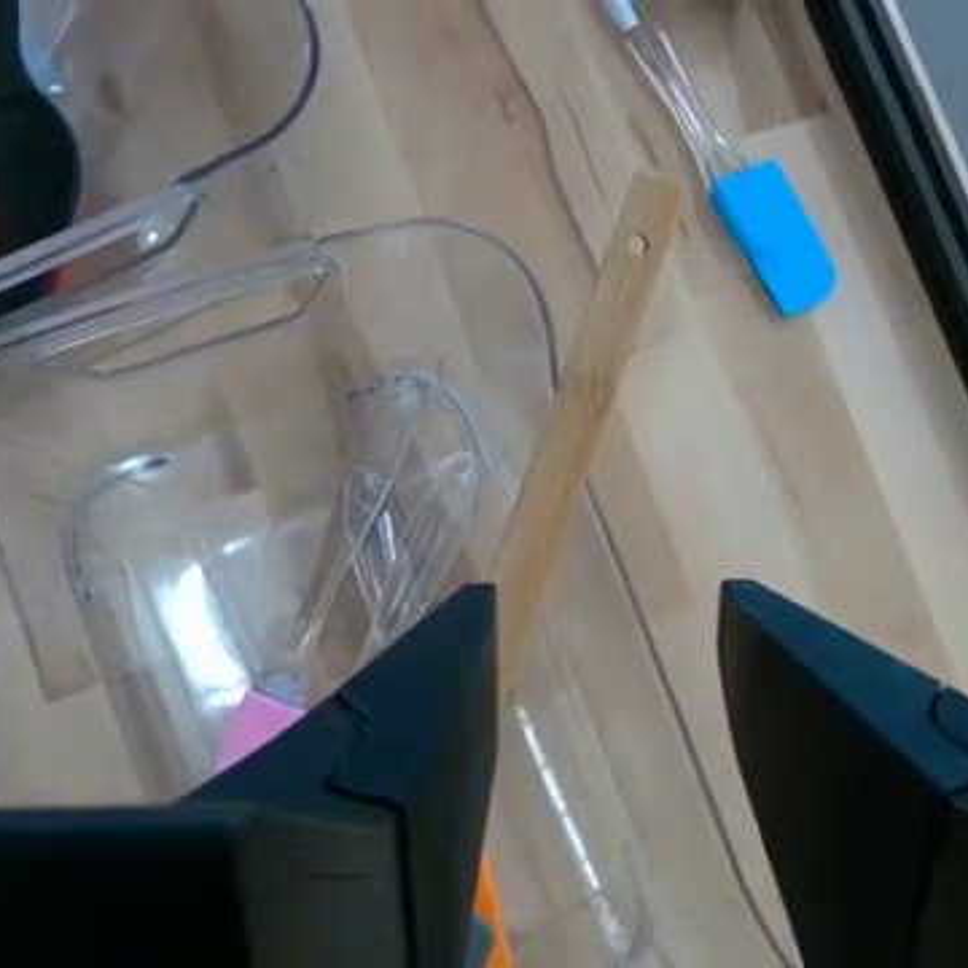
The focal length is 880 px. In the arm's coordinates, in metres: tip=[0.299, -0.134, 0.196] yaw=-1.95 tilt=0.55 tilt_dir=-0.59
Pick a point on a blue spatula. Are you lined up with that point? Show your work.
Blue spatula: at (773, 240)
Spot straight below the gripper: (520, 629)
Offset right in the picture ≈ 0.105 m
Offset up in the picture ≈ 0.150 m
Picture right, in the arm's axes = (cos(yaw), sin(yaw)) = (cos(-1.95), sin(-1.95)) = (-0.370, -0.929)
Picture up, in the arm's axes = (-sin(yaw), cos(yaw)) = (0.929, -0.370)
Move = offset right × picture right + offset up × picture up = 0.105 × (-0.370, -0.929) + 0.150 × (0.929, -0.370) = (0.101, -0.153) m
Target = tip + move = (0.299, -0.134) + (0.101, -0.153) = (0.400, -0.287) m
Distance to move = √(0.101² + (-0.153)²) = 0.183 m
Lined up (within 0.02 m)? 0.183 ≥ 0.02, so no
